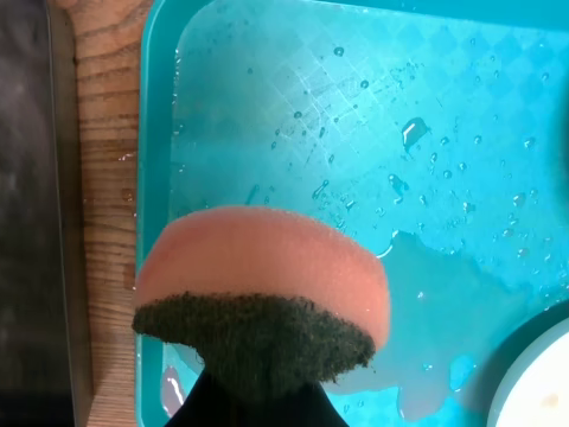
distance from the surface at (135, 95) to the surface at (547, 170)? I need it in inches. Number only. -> 9.2
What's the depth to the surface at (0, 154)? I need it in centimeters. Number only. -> 19.5
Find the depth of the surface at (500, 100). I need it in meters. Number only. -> 0.217
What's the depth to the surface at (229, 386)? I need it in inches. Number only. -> 2.5
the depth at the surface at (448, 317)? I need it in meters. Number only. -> 0.250
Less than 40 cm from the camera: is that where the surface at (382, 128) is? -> yes
